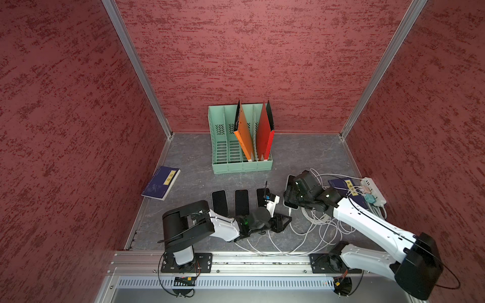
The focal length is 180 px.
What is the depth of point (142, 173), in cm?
97.8
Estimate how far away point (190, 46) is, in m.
0.841
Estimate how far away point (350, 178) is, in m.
1.006
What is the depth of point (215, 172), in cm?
101.9
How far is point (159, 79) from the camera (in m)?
0.972
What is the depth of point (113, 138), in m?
0.757
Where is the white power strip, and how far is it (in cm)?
(380, 201), 90.3 cm
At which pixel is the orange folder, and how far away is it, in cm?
(242, 133), 85.8 cm
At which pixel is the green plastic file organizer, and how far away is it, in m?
(228, 156), 1.112 m
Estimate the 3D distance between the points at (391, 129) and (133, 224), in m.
1.333
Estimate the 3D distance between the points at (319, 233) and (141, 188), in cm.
91.7
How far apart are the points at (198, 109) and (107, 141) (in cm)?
51.5
